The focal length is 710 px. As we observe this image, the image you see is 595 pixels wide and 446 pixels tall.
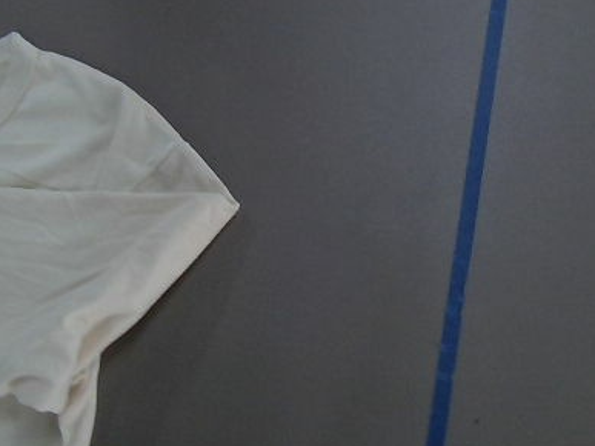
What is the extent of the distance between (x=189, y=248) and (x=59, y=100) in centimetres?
13.3

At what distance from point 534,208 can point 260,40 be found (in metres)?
0.201

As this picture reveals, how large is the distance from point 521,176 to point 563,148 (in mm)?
32

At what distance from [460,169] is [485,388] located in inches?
5.17

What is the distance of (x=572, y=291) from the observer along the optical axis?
41.4cm

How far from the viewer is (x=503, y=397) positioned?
39.7 centimetres

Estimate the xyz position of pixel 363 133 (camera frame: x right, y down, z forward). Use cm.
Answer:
(4.1, -5.6, 44.4)

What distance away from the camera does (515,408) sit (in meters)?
0.395

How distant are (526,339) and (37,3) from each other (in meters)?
0.373

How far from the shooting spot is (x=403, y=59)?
458mm

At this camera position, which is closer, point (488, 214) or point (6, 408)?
point (6, 408)

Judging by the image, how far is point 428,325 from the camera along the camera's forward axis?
1.341 ft

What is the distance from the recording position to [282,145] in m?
0.442

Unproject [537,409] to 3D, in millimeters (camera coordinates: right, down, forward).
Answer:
(134, 105, 395)

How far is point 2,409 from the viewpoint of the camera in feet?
1.299

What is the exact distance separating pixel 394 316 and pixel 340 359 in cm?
4.0

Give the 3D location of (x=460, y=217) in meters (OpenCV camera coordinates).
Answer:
(0.098, -0.003, 0.427)

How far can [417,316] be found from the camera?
41.0 cm

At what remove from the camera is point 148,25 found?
0.466 m

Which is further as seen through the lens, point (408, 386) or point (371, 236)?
point (371, 236)
